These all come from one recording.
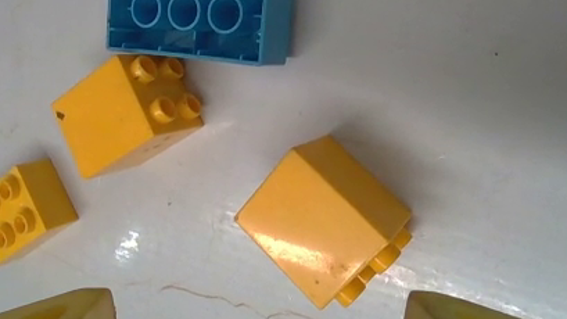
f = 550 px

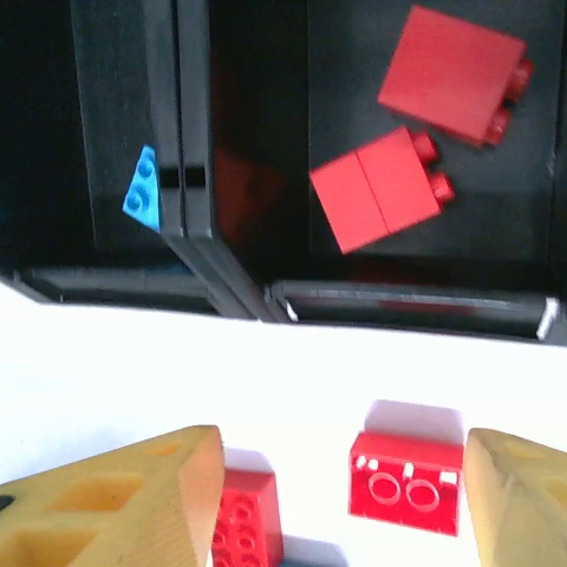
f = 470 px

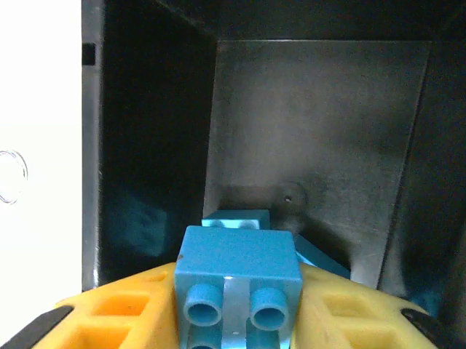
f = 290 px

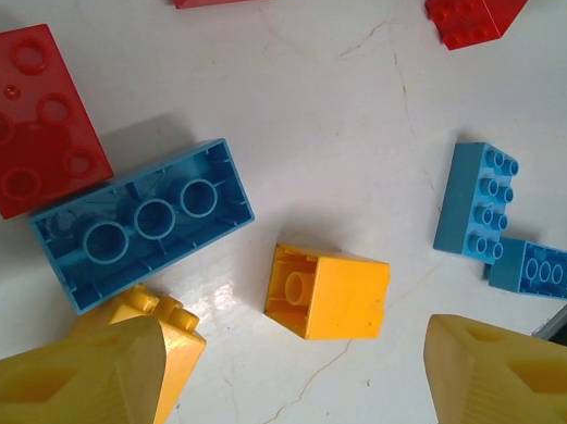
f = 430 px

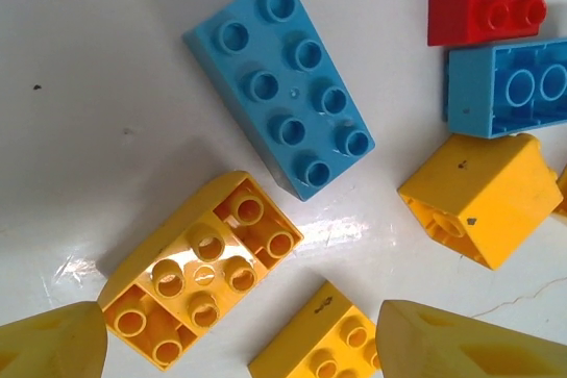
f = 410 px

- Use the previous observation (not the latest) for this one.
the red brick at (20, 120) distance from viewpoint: 11.8 centimeters
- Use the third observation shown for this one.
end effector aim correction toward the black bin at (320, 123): 4.1 centimeters to the right, 3.2 centimeters up
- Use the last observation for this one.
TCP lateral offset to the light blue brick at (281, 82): 1.2 centimeters to the right
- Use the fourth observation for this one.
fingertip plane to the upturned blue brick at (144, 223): 4.8 centimeters
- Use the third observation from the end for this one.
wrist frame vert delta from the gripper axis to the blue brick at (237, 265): 1.9 centimeters up
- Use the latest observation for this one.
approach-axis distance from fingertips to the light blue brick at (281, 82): 5.1 centimeters
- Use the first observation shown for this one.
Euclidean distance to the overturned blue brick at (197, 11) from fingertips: 11.7 centimeters
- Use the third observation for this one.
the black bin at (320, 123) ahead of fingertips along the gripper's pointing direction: 6.6 centimeters
